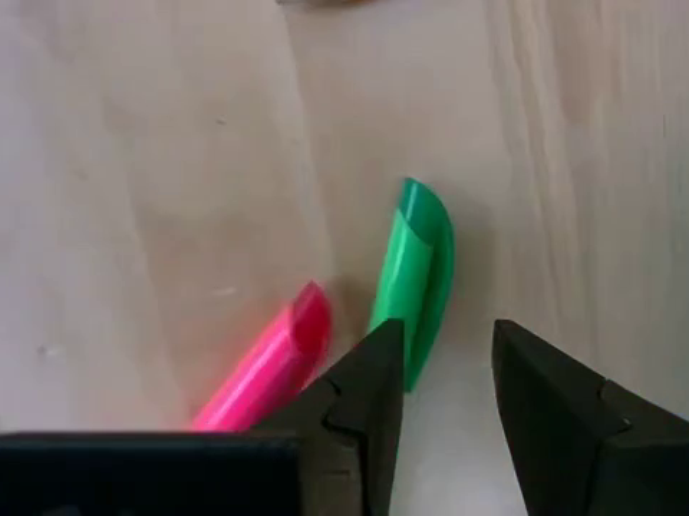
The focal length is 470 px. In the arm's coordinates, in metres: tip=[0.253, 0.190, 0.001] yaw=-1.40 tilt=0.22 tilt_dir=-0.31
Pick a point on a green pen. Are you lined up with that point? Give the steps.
Green pen: at (415, 280)
Going straight down, the gripper lands at: (446, 325)
Error right in the picture ≈ -0.009 m
Error up in the picture ≈ 0.015 m
Picture right, in the arm's axes = (cos(yaw), sin(yaw)) = (cos(-1.40), sin(-1.40)) = (0.170, -0.985)
Picture up, in the arm's axes = (-sin(yaw), cos(yaw)) = (0.985, 0.170)
Move = error right × picture right + error up × picture up = -0.009 × (0.170, -0.985) + 0.015 × (0.985, 0.170) = (0.013, 0.011) m
New position = tip + move = (0.253, 0.190) + (0.013, 0.011) = (0.266, 0.201) m
Distance to move = √(0.013² + 0.011²) = 0.017 m
Lined up (within 0.02 m)? 0.017 < 0.02, so yes
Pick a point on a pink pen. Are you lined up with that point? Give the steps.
Pink pen: at (272, 373)
Going straight down, the gripper lands at: (446, 325)
Error right in the picture ≈ -0.044 m
Error up in the picture ≈ -0.008 m
Picture right, in the arm's axes = (cos(yaw), sin(yaw)) = (cos(-1.40), sin(-1.40)) = (0.170, -0.985)
Picture up, in the arm's axes = (-sin(yaw), cos(yaw)) = (0.985, 0.170)
Move = error right × picture right + error up × picture up = -0.044 × (0.170, -0.985) + (-0.008) × (0.985, 0.170) = (-0.015, 0.042) m
New position = tip + move = (0.253, 0.190) + (-0.015, 0.042) = (0.238, 0.232) m
Distance to move = √((-0.015)² + 0.042²) = 0.045 m
Lined up (within 0.02 m)? 0.045 ≥ 0.02, so no
